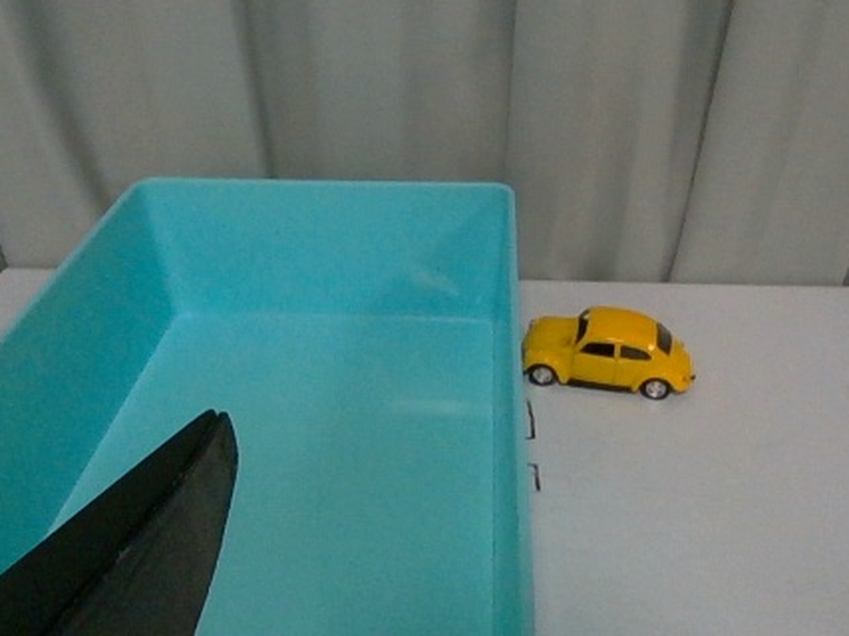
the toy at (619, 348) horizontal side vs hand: right
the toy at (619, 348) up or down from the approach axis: down
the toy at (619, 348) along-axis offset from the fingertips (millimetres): 307
